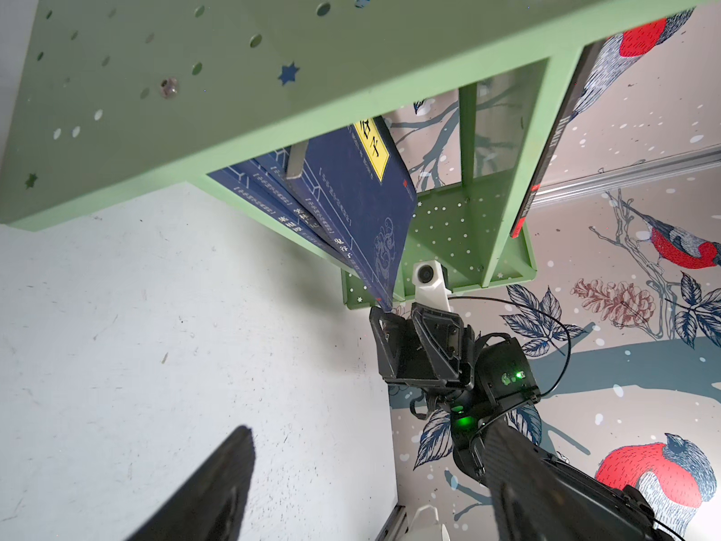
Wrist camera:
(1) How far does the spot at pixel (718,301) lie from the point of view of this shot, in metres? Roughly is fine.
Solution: 0.67 metres
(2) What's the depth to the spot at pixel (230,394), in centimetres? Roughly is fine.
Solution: 29 centimetres
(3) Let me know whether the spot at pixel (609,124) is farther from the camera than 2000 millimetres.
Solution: No
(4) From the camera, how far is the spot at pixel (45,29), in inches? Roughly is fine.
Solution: 7 inches
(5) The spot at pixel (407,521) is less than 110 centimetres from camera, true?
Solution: Yes
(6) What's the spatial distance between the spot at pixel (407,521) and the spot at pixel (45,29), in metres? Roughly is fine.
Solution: 0.97 metres
